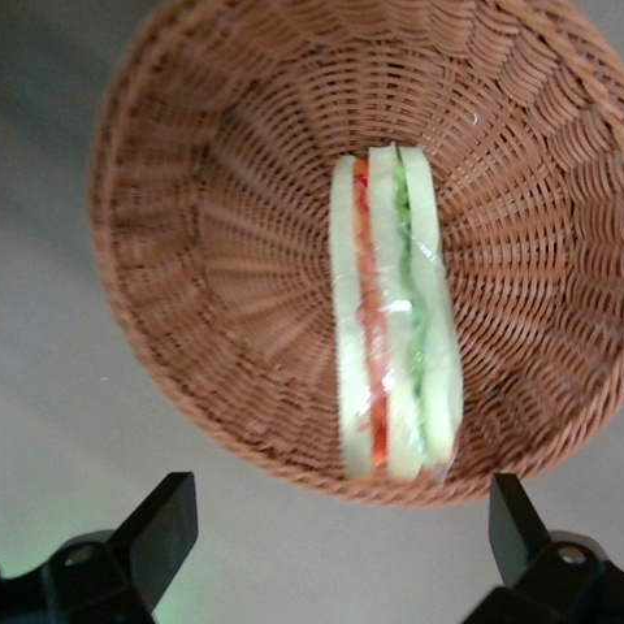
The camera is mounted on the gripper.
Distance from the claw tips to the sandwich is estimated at 6.2 cm.
